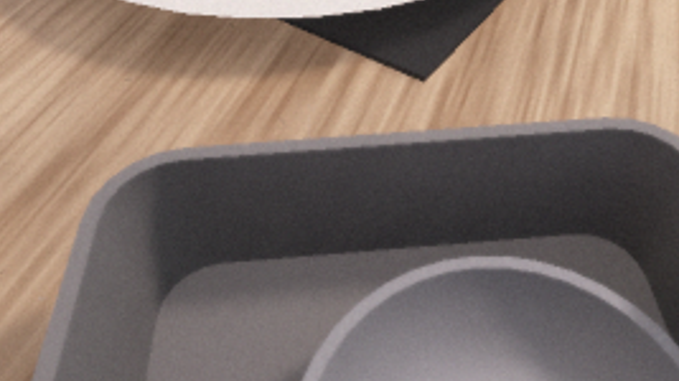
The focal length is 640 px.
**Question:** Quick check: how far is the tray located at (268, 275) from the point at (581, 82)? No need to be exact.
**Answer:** 12 centimeters

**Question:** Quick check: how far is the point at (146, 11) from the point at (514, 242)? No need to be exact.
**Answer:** 17 centimeters

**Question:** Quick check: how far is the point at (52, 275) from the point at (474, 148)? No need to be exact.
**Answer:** 12 centimeters

